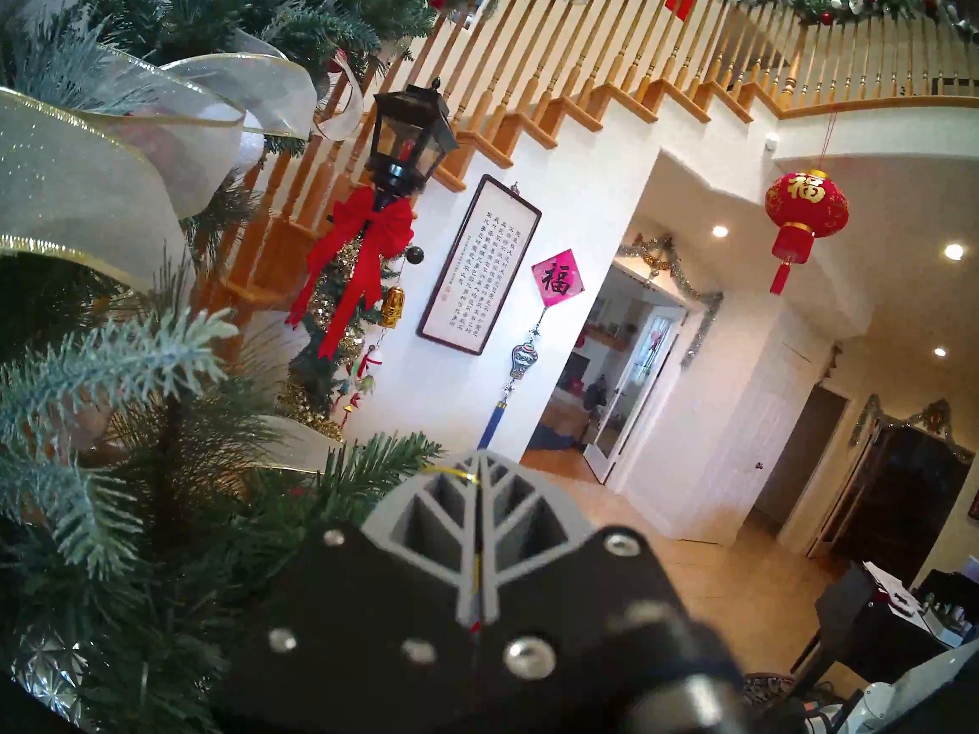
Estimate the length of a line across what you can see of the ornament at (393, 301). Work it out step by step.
Actual size ≈ 12.0 cm
Opposite edges: (387, 328), (397, 285)
Apparent size = sqrt((397 - 387)^2 + (328 - 285)^2) = 44 px
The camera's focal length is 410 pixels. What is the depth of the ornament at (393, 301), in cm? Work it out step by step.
Distance from the camera = focal length * actual size / apparent size = 410 * 12.0 / 44 = 111.8 cm
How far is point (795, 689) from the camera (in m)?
1.41
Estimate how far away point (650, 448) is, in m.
3.89
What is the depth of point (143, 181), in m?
0.13
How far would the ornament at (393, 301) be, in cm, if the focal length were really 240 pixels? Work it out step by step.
Distance from the camera = focal length * actual size / apparent size = 240 * 12.0 / 44 = 65.5 cm
